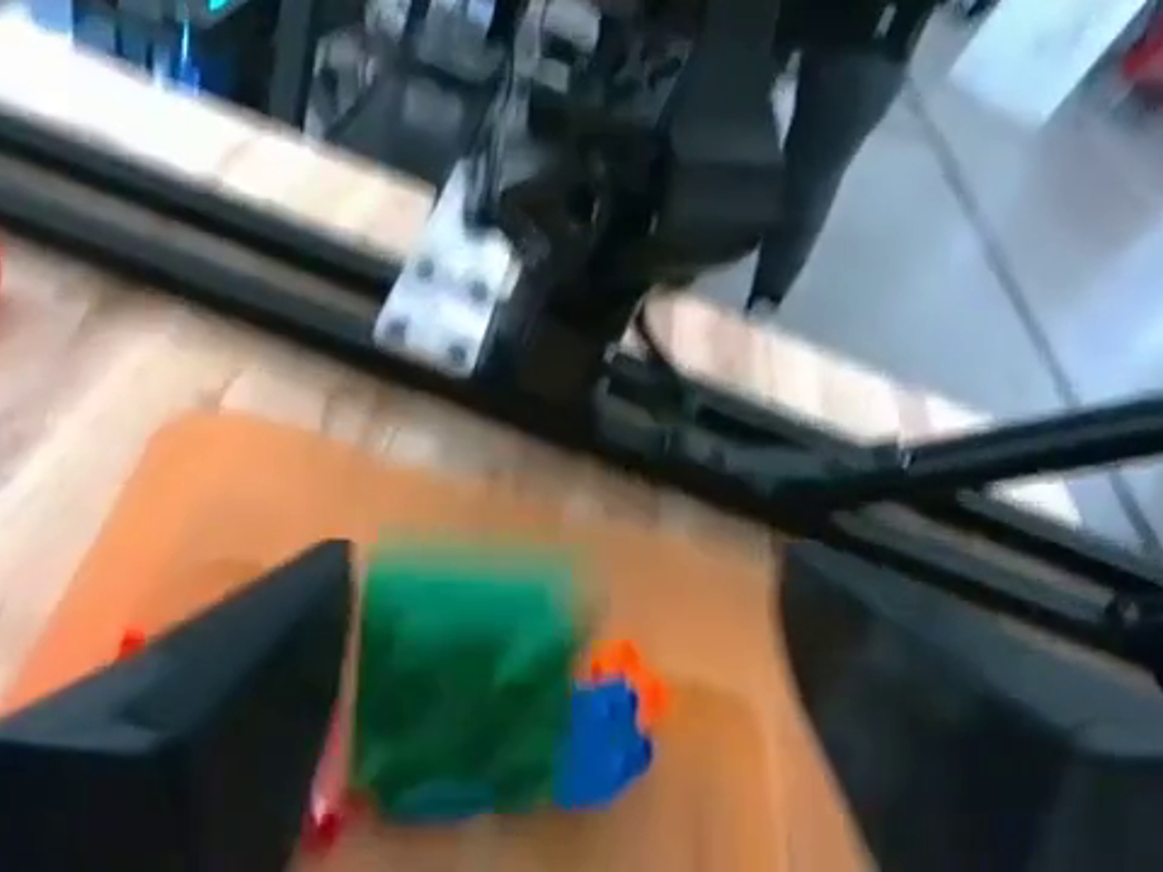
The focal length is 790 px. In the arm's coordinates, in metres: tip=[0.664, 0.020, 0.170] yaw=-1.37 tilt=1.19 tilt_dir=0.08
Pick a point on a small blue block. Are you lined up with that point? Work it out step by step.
Small blue block: pixel (609, 744)
Spot straight below the gripper: below the picture
Error right in the picture ~ 0.066 m
Error up in the picture ~ 0.049 m
Picture right, in the arm's axes = (cos(yaw), sin(yaw)) = (cos(-1.37), sin(-1.37)) = (0.199, -0.980)
Picture up, in the arm's axes = (-sin(yaw), cos(yaw)) = (0.980, 0.199)
Move = error right * picture right + error up * picture up = 0.066 * (0.199, -0.980) + 0.049 * (0.980, 0.199) = (0.061, -0.055) m
Target = tip + move = (0.664, 0.020) + (0.061, -0.055) = (0.725, -0.035) m
Distance to move = sqrt(0.061**2 + (-0.055)**2) = 0.082 m
Lined up (within 0.02 m)? 0.082 >= 0.02, so no
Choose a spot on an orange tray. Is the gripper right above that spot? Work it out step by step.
Orange tray: pixel (204, 524)
Spot straight below the gripper: below the picture
Error right in the picture ~ -0.080 m
Error up in the picture ~ 0.133 m
Picture right, in the arm's axes = (cos(yaw), sin(yaw)) = (cos(-1.37), sin(-1.37)) = (0.199, -0.980)
Picture up, in the arm's axes = (-sin(yaw), cos(yaw)) = (0.980, 0.199)
Move = error right * picture right + error up * picture up = -0.080 * (0.199, -0.980) + 0.133 * (0.980, 0.199) = (0.114, 0.105) m
Target = tip + move = (0.664, 0.020) + (0.114, 0.105) = (0.778, 0.125) m
Distance to move = sqrt(0.114**2 + 0.105**2) = 0.155 m
Lined up (within 0.02 m)? 0.155 >= 0.02, so no
